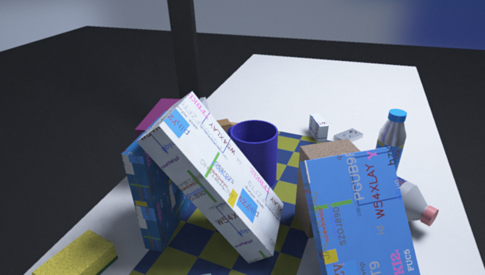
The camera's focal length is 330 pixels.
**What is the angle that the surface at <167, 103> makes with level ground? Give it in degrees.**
About 0°.

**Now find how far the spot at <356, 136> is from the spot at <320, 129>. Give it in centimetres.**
About 9.2 cm.

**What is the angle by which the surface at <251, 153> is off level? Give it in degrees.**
About 90°.

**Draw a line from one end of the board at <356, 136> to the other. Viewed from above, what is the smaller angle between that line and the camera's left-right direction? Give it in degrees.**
About 32°.

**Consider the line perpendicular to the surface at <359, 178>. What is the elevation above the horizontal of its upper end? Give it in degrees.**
About 39°.

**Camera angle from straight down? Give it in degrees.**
About 59°.

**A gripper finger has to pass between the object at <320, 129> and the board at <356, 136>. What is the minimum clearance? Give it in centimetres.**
About 1.9 cm.

